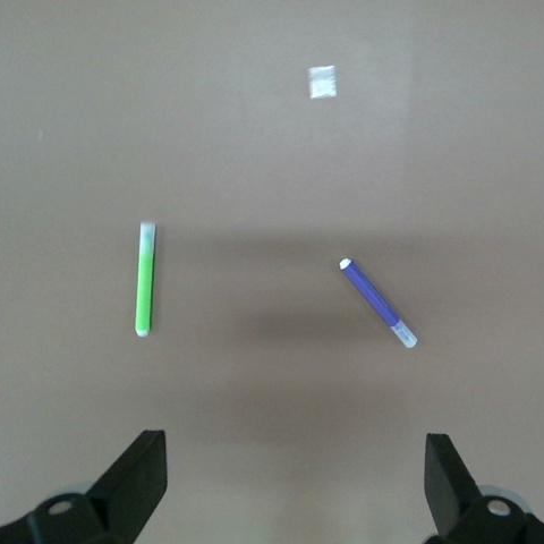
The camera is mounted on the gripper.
Q: What move do the gripper fingers need, in their own frame, to reach the small pale scrap at (323, 79)? No need to be exact.
A: Right by 1cm, up by 24cm, forward by 31cm
Q: Could you tell me the side and height adjustment to line the gripper up with the green pen at (144, 299)? No need to be exact.
A: Left by 20cm, up by 1cm
Q: In the picture from the camera on the wrist, what's the up/down difference between the purple pen at (348, 266) and the gripper's direction line? No need to be exact.
A: Up by 4cm
Q: The gripper needs to line up with the purple pen at (348, 266); what side-to-side move does that take? No need to be exact.
A: Right by 4cm
Q: fingertips to the purple pen at (348, 266), forward component along the approach axis only? No need to be exact.
A: Approximately 34cm
